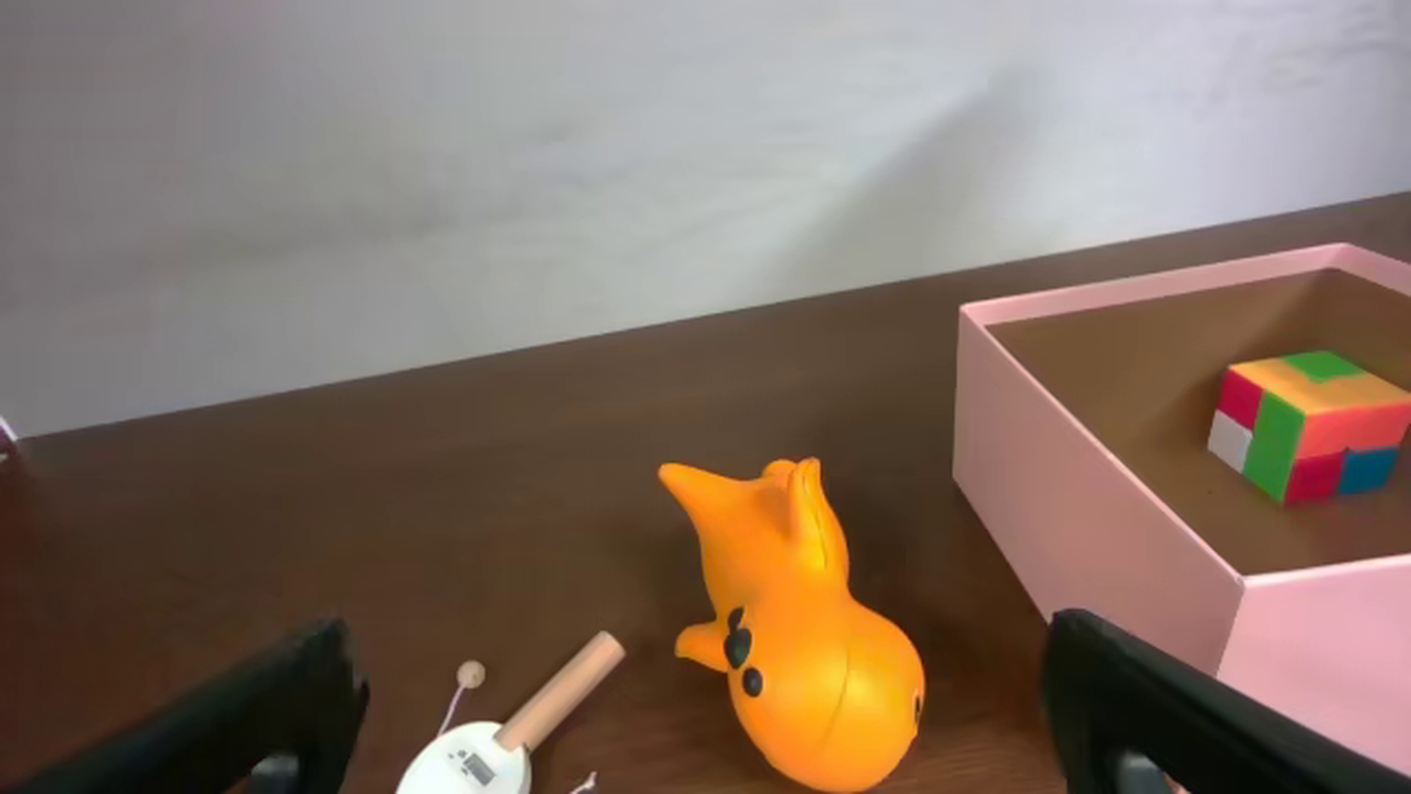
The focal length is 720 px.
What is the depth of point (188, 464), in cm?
53.4
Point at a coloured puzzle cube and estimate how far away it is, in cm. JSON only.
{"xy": [1310, 422], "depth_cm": 30.6}
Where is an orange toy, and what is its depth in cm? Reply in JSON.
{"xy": [816, 658], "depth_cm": 22.3}
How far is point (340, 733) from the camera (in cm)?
9.0
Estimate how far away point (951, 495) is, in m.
0.375
